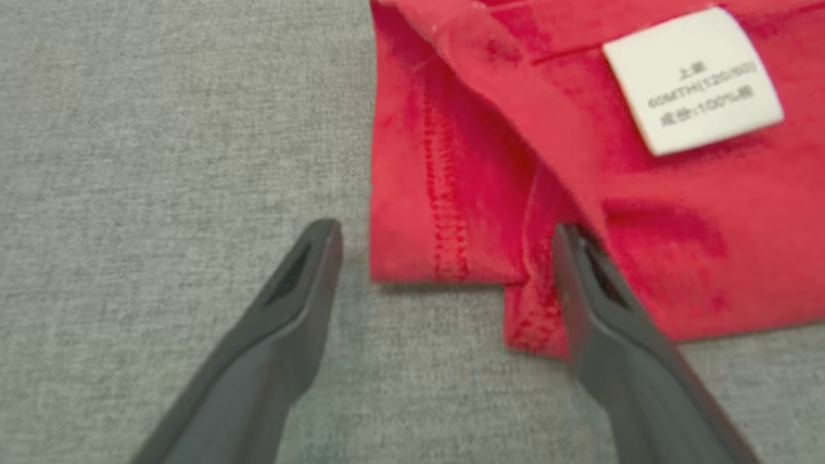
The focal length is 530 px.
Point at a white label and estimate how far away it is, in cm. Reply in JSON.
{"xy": [685, 65], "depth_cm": 10.7}
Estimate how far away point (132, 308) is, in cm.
10.8
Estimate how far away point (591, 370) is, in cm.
8.2
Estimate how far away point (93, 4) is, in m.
0.16
